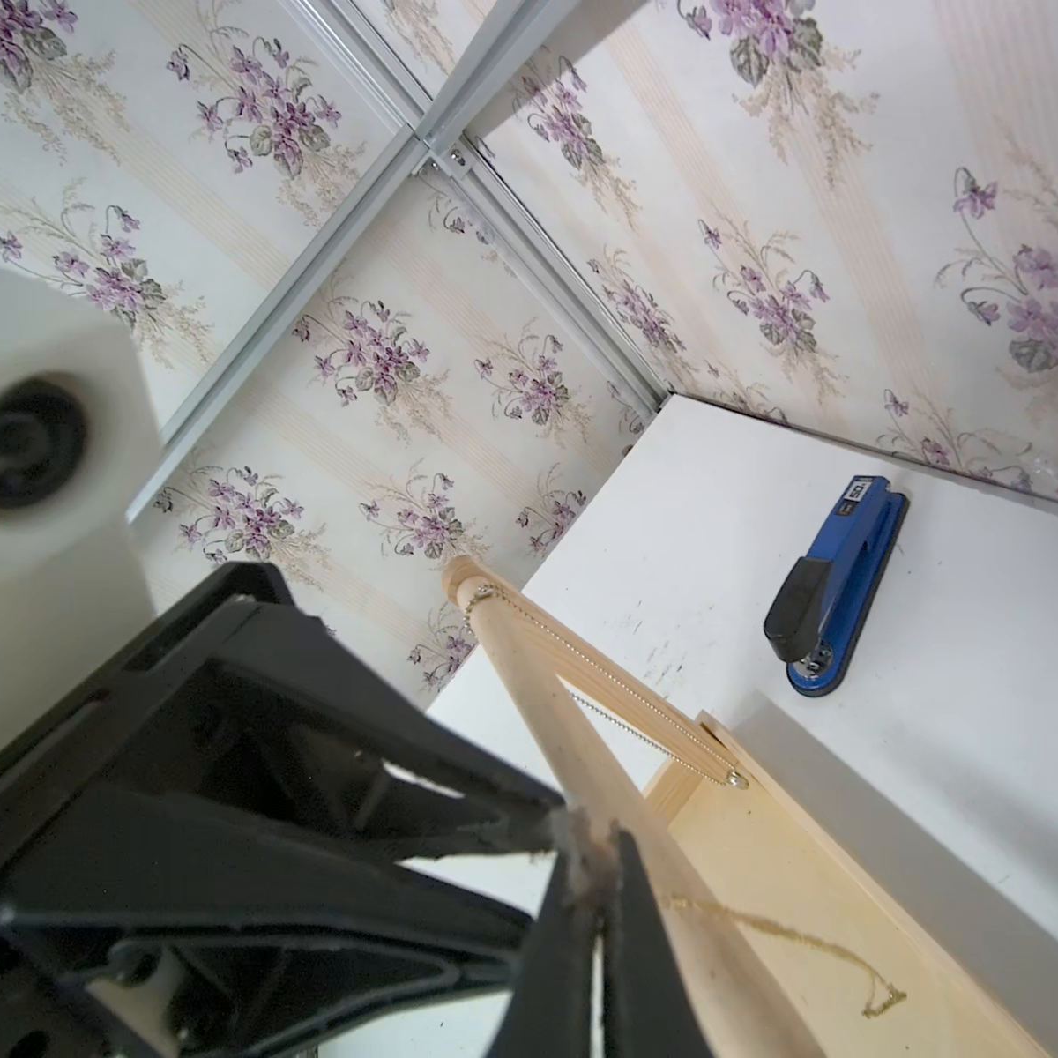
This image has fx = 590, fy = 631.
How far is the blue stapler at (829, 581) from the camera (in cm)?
39.9
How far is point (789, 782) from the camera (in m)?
0.388
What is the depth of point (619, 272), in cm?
62.6
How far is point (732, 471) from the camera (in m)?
0.595
